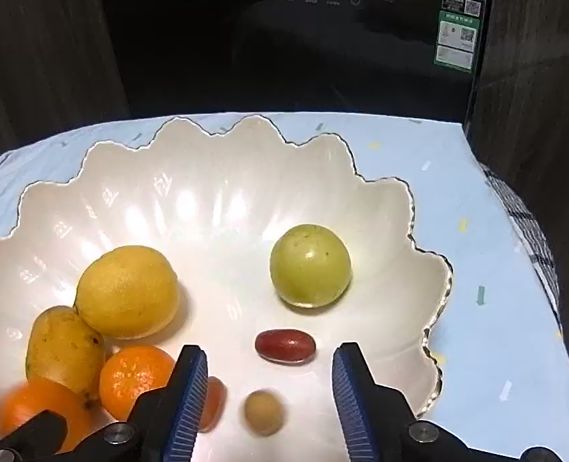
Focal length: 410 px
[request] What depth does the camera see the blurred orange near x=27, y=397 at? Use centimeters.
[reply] approx. 14 cm
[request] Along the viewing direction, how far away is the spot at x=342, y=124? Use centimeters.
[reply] approx. 40 cm
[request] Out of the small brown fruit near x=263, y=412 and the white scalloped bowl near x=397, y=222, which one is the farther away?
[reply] the white scalloped bowl
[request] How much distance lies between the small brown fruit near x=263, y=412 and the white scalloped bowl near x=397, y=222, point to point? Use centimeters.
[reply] approx. 13 cm
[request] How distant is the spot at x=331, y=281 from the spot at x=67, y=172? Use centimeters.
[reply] approx. 30 cm
